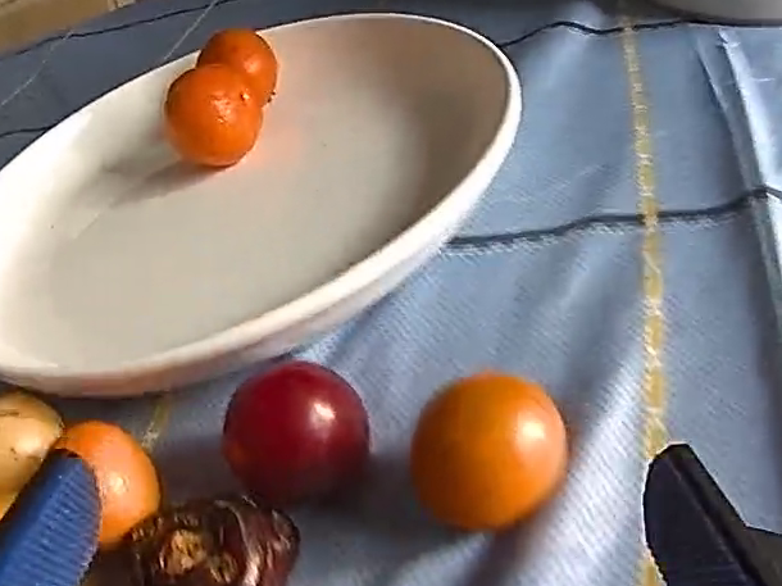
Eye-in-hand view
If you tore the picture into two strips with a vertical tear separating the tangerine near (209, 109) from the orange near (486, 439), which strip would the orange near (486, 439) be on, the left or right strip?
Answer: right
If you set aside whichever of the orange near (486, 439) and the tangerine near (209, 109) is farther from the camera, is the orange near (486, 439) what remains?
Answer: yes
A person facing toward the camera: which side of the orange near (486, 439) is the tangerine near (209, 109) on for them, right or left?
Answer: right
Sweeping your gaze down the frame from its upper edge, which would you notice first, the orange near (486, 439) or the tangerine near (209, 109)?
Answer: the tangerine
